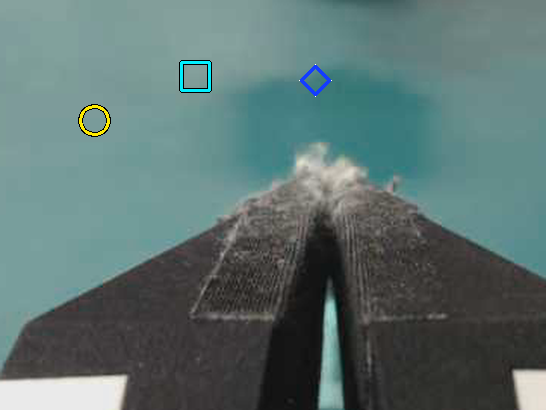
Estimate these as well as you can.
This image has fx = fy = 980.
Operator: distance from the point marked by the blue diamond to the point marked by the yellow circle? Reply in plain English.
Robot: Approximately 79 mm.
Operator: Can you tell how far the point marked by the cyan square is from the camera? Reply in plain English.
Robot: Estimated at 358 mm.
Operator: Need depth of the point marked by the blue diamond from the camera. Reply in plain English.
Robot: Around 354 mm.
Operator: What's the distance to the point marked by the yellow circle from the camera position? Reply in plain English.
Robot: I'd say 342 mm.
